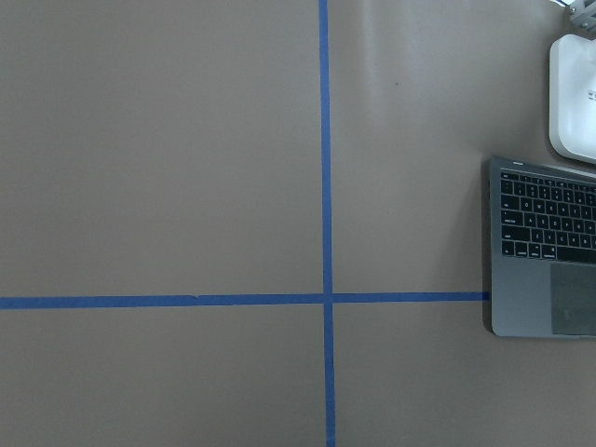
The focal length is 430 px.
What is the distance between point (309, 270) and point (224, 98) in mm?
200

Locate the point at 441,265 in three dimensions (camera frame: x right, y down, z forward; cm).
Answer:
(16.4, 4.6, 49.3)

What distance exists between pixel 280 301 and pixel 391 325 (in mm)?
126

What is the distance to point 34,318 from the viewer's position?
37.5 cm

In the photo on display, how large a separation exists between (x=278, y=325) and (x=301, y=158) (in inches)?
6.93

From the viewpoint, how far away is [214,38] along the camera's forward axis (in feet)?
1.50

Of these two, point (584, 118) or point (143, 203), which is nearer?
point (143, 203)

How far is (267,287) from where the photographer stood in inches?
17.11

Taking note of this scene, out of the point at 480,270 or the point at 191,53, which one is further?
the point at 480,270

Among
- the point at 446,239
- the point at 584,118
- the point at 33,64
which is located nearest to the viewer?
the point at 33,64

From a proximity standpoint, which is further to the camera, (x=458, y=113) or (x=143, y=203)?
(x=458, y=113)

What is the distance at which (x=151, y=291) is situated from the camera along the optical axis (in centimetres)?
40.4

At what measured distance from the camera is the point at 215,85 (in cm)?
44.9

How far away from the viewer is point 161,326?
0.40m

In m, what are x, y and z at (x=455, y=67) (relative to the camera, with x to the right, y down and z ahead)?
(0.197, -0.197, 0.538)

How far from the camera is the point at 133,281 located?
0.40m

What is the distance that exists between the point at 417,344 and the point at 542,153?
30.2 centimetres

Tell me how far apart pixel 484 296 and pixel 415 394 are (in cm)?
14.0

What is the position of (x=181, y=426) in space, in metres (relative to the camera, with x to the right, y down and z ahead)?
(-0.107, 0.185, 0.395)

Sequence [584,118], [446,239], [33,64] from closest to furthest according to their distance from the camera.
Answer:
1. [33,64]
2. [446,239]
3. [584,118]

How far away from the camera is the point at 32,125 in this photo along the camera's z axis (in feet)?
1.30

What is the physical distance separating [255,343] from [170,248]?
12.4 centimetres

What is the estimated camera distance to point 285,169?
0.46m
